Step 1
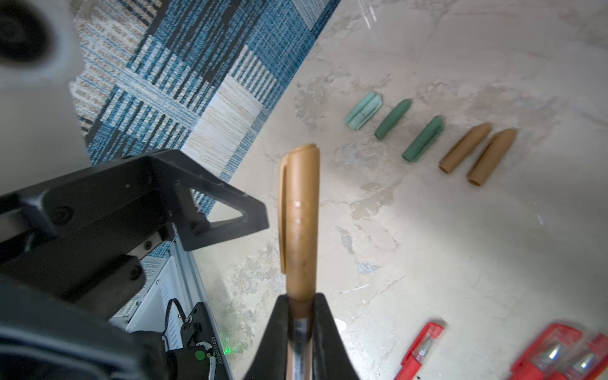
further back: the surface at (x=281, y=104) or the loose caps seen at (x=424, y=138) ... The surface at (x=281, y=104).
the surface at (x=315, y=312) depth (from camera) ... 0.081 m.
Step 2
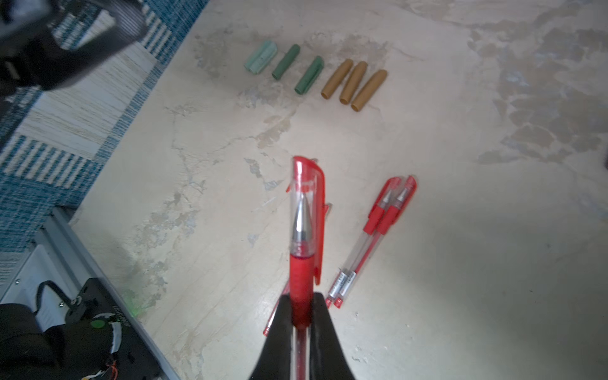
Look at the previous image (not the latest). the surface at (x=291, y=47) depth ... 0.528 m.
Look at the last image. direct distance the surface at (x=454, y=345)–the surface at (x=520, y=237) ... 0.108 m.
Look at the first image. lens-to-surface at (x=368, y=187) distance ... 0.287 m.
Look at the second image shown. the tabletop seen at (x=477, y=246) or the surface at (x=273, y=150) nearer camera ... The tabletop seen at (x=477, y=246).
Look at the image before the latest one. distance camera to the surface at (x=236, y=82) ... 0.490 m.
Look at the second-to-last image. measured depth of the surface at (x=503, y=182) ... 0.205 m.
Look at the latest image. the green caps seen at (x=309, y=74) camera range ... 0.308 m.
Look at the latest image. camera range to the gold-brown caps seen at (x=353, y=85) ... 0.280 m.
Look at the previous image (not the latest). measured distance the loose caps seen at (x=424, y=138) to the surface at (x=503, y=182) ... 0.084 m.
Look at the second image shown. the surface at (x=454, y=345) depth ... 0.187 m.
